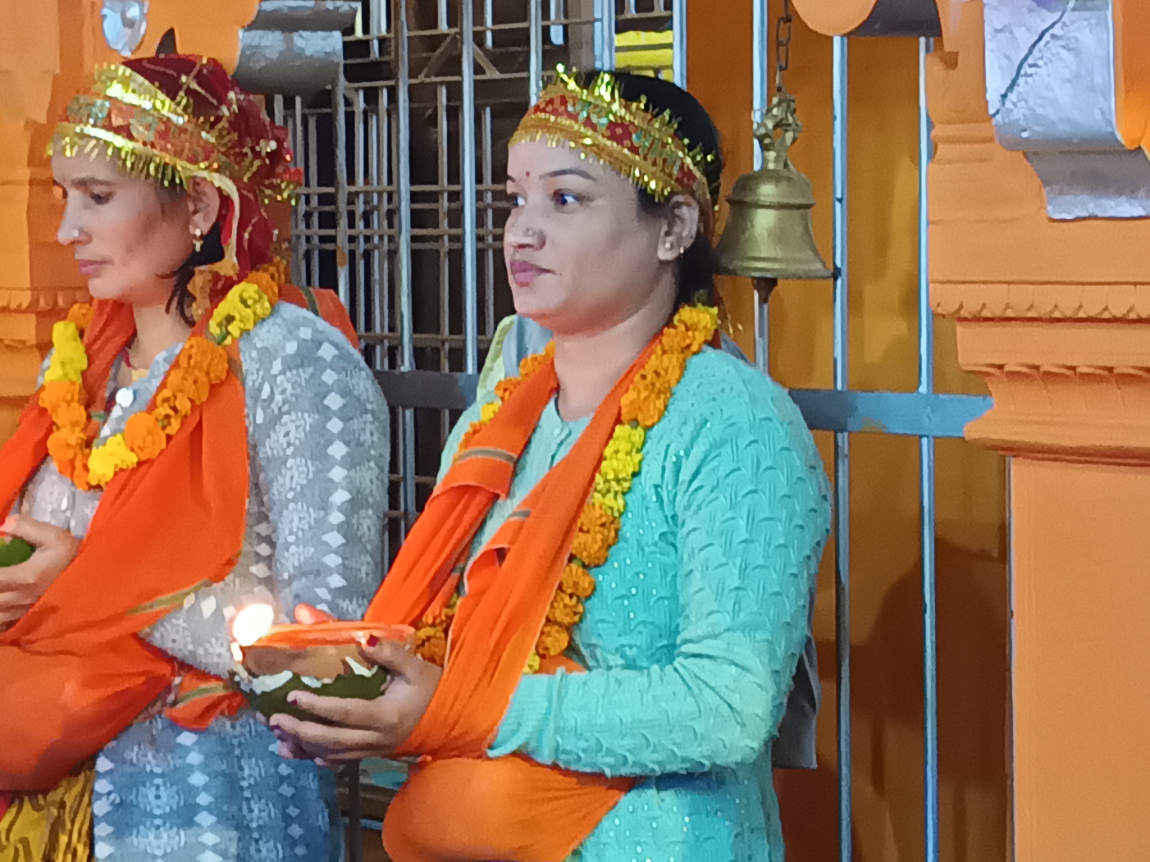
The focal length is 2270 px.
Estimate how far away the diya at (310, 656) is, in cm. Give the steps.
Edge pixels: (239, 661), (402, 634)
Real span ≈ 15.4 cm
Span in pixels = √((402 - 239)² + (661 - 634)²) = 165 px
Depth = focal length · real span / span in pixels = 2270 · 15.4 / 165 = 211.9 cm
